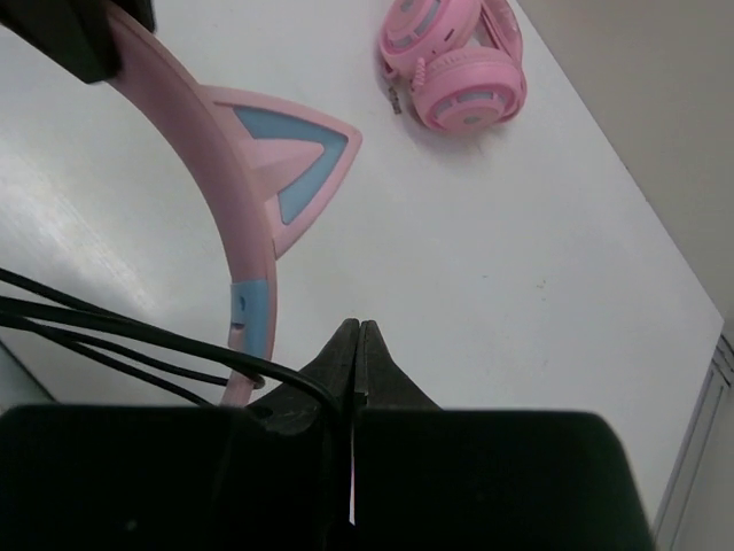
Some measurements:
Is the spot at 609,261 or is the spot at 190,203 the farther one from the camera?
1: the spot at 190,203 2: the spot at 609,261
2

From where the camera sits, does the spot at 437,266 lie nearer than the spot at 400,454?
1: No 2: Yes
1

How far is the spot at 209,90 from me, looking through this camera?
1: 7.1 cm 2: 40.0 cm 3: 12.6 cm 4: 22.5 cm
3

How much distance separates the camera from the spot at 635,377?
1: 122.2 cm 2: 25.6 cm 3: 55.9 cm
3

What's the z-distance of the spot at 650,462 from the camera?
1: 153.0 cm 2: 90.6 cm 3: 258.5 cm 4: 53.6 cm
4

